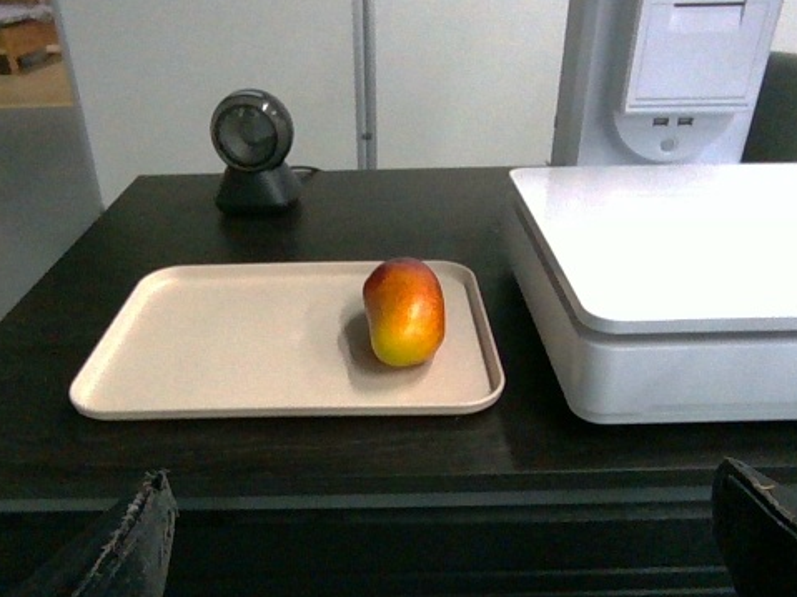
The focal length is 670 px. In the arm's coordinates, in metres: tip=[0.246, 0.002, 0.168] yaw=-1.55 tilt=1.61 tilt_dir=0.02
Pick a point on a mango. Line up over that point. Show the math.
Mango: at (405, 313)
Where the gripper would land: below the image
Error right in the image ≈ 0.010 m
Error up in the image ≈ 0.343 m
Image right, in the arm's axes = (cos(yaw), sin(yaw)) = (cos(-1.55), sin(-1.55)) = (0.021, -1.000)
Image up, in the arm's axes = (-sin(yaw), cos(yaw)) = (1.000, 0.021)
Move = error right × image right + error up × image up = 0.010 × (0.021, -1.000) + 0.343 × (1.000, 0.021) = (0.343, -0.003) m
New position = tip + move = (0.246, 0.002) + (0.343, -0.003) = (0.589, -0.001) m
Length of the move = √(0.343² + (-0.003)²) = 0.343 m
Lined up to begin with (within 0.02 m)? 0.343 ≥ 0.02, so no
